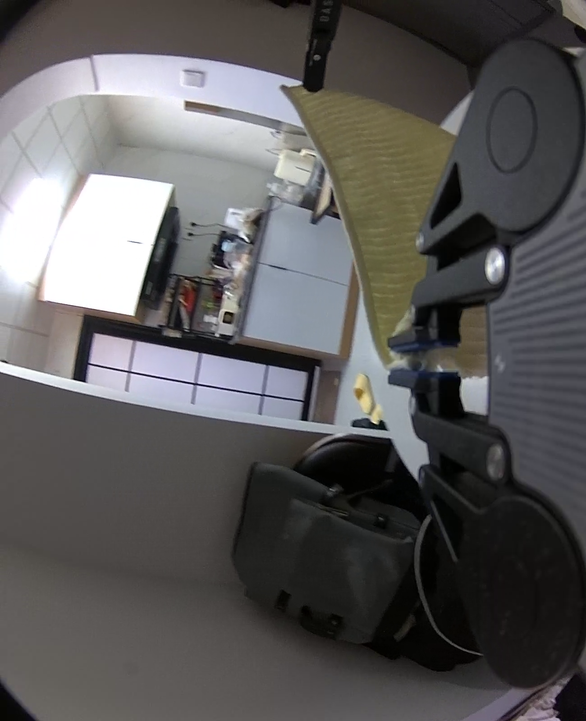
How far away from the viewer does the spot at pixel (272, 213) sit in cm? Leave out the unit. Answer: 207.2
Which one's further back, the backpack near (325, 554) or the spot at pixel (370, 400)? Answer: spot at pixel (370, 400)
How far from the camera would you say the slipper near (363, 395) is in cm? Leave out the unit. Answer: 194.6
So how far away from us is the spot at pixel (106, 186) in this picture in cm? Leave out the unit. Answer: 176.6
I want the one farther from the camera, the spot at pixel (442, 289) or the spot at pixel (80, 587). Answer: spot at pixel (80, 587)
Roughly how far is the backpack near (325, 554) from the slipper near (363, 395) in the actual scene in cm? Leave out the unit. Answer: 139.1
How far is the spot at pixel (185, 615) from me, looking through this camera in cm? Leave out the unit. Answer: 56.7
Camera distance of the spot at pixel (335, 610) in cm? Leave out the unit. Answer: 54.4
